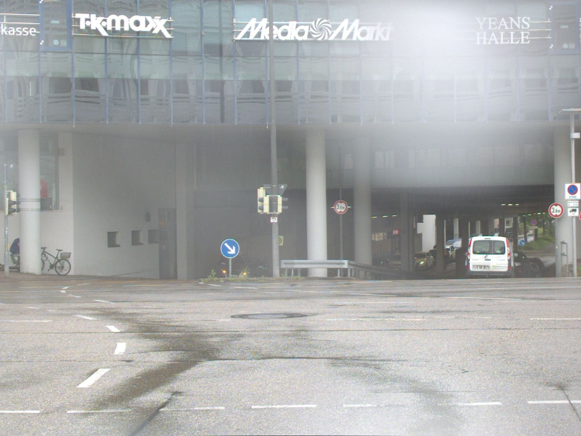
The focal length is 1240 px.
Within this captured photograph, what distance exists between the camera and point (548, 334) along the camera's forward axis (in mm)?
15835

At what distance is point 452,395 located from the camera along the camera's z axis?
1029cm

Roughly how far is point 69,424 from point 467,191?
194ft

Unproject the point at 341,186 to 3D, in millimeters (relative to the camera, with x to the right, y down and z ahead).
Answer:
(2395, -1481, 58749)

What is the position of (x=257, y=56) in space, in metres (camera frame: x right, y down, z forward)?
(-1.23, -5.98, 46.51)

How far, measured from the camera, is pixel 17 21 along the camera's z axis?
43.7 m

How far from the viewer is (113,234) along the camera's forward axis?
5235cm

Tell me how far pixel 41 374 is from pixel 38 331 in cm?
536

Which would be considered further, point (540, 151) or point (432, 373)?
point (540, 151)

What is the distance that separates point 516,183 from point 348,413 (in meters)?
48.0

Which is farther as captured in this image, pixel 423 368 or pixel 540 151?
pixel 540 151

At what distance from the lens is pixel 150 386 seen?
37.0 ft

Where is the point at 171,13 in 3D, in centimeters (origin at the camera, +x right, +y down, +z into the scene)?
(-443, -753, 4610)

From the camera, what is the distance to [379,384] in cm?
1090

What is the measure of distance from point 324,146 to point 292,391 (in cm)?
3973

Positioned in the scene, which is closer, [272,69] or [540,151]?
[272,69]

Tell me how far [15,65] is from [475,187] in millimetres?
30316

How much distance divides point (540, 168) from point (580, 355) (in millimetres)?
43632

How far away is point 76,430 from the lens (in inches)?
343

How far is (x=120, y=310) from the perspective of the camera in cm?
2230

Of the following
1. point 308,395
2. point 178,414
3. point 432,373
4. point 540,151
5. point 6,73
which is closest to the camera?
point 178,414

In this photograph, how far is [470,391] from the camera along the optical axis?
415 inches

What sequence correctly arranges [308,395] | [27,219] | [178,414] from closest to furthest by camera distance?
1. [178,414]
2. [308,395]
3. [27,219]
